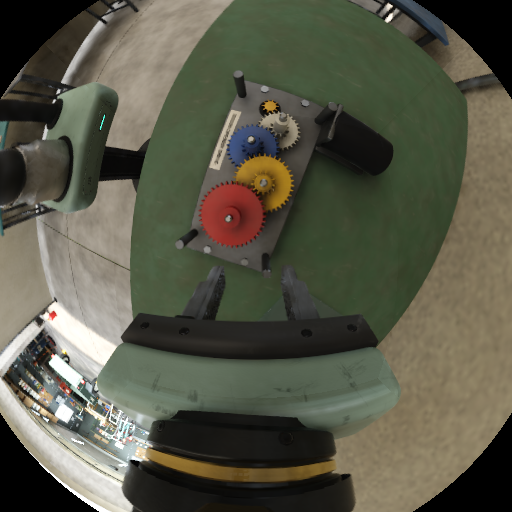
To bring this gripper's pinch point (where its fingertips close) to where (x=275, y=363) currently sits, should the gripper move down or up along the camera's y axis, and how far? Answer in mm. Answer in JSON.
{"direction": "down", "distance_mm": 19}

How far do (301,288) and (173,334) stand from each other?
8.6cm

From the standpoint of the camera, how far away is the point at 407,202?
240 mm

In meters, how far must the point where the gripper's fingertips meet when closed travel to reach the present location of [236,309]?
0.19

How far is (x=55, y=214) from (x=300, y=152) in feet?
8.10

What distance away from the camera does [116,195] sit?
104.6 centimetres

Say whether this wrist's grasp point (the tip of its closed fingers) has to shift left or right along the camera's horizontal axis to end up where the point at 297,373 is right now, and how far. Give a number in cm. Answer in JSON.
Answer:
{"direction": "right", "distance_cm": 1.6}

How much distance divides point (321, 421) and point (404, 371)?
57.6cm

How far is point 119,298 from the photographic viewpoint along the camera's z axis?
55.56 inches

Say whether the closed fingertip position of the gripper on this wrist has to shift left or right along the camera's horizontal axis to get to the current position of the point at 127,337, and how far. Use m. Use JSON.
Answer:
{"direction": "left", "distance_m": 0.053}

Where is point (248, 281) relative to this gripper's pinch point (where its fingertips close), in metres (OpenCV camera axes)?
(-0.010, 0.026, 0.140)

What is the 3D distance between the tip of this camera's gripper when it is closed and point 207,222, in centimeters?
9.6

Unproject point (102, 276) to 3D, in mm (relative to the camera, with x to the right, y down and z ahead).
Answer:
(-1513, 202, 1325)

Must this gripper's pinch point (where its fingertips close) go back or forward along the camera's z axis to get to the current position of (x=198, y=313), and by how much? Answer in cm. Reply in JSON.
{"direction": "back", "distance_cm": 6.6}

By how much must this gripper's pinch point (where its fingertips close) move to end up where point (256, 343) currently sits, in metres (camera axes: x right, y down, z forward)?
(0.003, 0.015, -0.100)

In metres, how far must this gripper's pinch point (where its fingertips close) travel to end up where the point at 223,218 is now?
0.08

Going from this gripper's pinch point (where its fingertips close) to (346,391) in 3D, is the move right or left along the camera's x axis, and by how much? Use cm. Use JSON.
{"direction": "right", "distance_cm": 3.0}

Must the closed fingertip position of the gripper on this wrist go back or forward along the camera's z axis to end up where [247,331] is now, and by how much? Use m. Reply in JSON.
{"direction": "back", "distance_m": 0.094}

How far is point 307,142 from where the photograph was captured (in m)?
0.21

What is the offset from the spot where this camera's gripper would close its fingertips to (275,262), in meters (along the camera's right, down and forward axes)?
(0.034, -0.007, 0.126)
